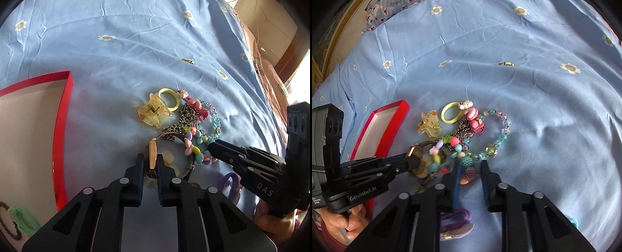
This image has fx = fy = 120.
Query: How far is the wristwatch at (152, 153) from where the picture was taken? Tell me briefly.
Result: About 4.5 inches.
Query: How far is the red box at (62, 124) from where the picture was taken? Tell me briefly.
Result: About 4.3 inches.
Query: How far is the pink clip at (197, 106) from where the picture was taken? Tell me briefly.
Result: About 6.5 inches.
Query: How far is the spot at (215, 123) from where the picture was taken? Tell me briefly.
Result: About 6.9 inches.
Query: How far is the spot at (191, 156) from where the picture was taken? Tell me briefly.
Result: About 5.5 inches.
